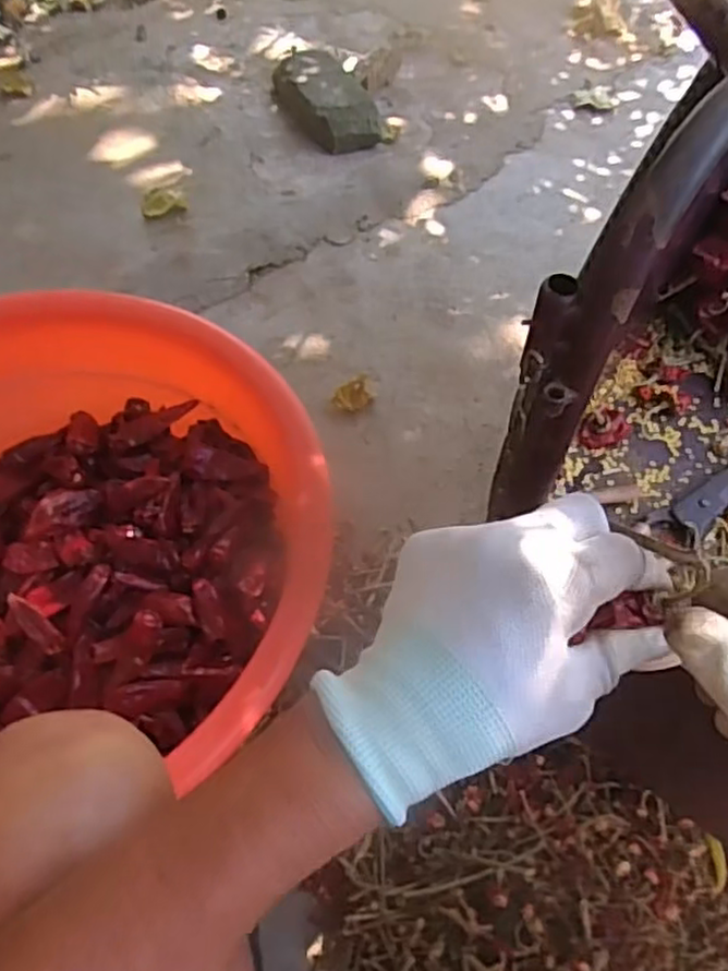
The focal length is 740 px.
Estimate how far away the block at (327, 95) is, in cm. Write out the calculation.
Opposite edges: (288, 56), (368, 149)
Real size ≈ 21.3 cm
Size in the image = √((368 − 288)² + (149 − 56)²) = 123 px
Depth = focal length × real size ÷ size in the image = 740 × 21.3 ÷ 123 = 128.1 cm
